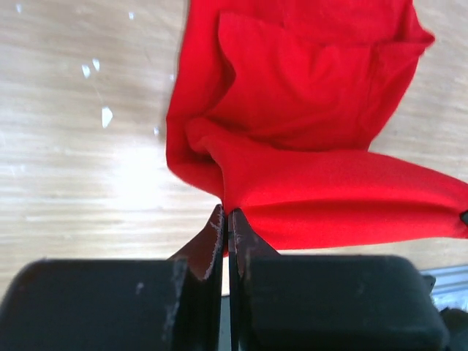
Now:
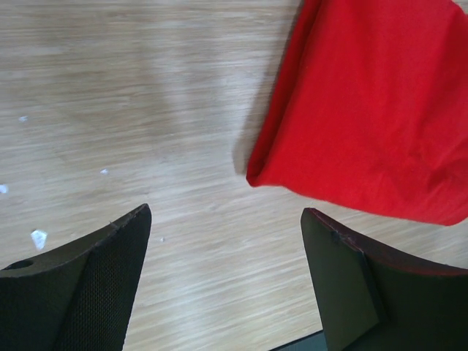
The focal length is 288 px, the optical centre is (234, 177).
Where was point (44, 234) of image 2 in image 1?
[111, 114]
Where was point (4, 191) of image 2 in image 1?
[97, 67]
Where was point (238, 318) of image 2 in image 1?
hidden
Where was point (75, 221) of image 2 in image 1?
[137, 111]
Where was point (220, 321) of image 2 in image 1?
hidden
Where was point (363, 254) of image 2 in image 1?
on the gripper
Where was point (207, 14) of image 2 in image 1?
out of view
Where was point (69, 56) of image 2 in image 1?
out of view
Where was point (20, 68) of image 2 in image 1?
out of view
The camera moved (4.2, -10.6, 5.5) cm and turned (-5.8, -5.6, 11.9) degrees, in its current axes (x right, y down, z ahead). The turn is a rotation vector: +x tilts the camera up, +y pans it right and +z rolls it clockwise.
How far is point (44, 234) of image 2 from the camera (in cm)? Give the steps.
Match in image 1: (111, 114)
Lens distortion: small
Corrected for the turn = (111, 114) rotated by (5.8, 5.6, -11.9) degrees = (128, 110)
Parallax in y = 110 - 234 = -124 px
Pixels from centre = 110 - 177 = -67 px
Depth = (focal length * move down - pixels from centre * move ahead) / parallax = (288 * (-10.6) - (-67) * 5.5) / (-124) = (-3052.8 - (-368.5)) / (-124) = -2684.3 / (-124) = 21.6 cm
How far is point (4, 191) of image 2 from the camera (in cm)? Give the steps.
Match in image 1: (97, 67)
Lens distortion: small
Corrected for the turn = (97, 67) rotated by (5.8, 5.6, -11.9) degrees = (103, 66)
Parallax in y = 66 - 191 = -125 px
Pixels from centre = 66 - 177 = -111 px
Depth = (focal length * move down - pixels from centre * move ahead) / parallax = (288 * (-10.6) - (-111) * 5.5) / (-125) = (-3052.8 - (-610.5)) / (-125) = -2442.3 / (-125) = 19.5 cm
